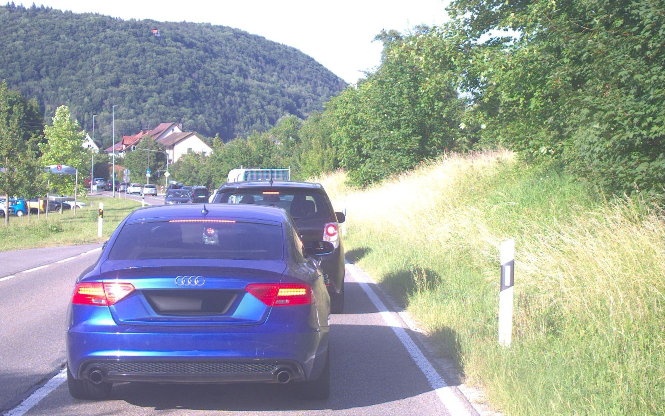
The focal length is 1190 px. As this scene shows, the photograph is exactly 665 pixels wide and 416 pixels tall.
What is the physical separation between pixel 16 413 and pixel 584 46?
15014 millimetres

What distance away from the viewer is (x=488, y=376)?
9.26 m

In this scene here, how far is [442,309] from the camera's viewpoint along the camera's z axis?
13.4m

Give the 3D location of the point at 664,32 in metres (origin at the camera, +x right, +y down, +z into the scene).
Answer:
(5.35, -2.73, 19.00)

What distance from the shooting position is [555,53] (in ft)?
82.3

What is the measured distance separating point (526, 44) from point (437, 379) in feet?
64.0

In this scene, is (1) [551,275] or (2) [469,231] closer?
(1) [551,275]

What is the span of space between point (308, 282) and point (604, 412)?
203cm

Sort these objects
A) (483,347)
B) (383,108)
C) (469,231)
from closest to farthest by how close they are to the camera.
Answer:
1. (483,347)
2. (469,231)
3. (383,108)

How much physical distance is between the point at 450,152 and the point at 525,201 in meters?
31.8

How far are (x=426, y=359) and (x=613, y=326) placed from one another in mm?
1716

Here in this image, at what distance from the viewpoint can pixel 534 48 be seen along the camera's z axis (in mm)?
27643

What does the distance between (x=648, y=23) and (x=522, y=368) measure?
10.9 meters

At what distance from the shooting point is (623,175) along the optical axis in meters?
18.9

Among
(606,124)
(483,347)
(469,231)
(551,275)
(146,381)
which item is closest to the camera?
(146,381)

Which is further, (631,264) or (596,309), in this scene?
(631,264)

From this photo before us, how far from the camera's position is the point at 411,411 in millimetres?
8110

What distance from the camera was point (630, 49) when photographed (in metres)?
20.3

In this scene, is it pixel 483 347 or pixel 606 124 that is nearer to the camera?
pixel 483 347

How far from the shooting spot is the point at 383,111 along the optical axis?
59345 mm

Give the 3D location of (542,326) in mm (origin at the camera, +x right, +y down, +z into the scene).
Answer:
(2001, 1145, 11185)

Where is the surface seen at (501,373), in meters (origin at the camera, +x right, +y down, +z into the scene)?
(1.33, 1.31, 9.24)

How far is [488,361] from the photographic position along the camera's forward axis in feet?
32.9
